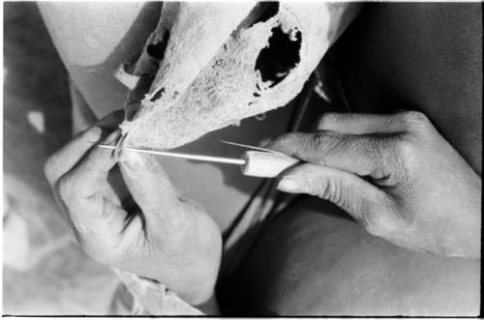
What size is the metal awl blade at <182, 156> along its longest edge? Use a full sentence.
In real life, the metal awl blade at <182, 156> is about 2.9 inches long.
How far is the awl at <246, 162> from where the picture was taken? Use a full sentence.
The distance from the camera to the awl at <246, 162> is 15.7 inches.
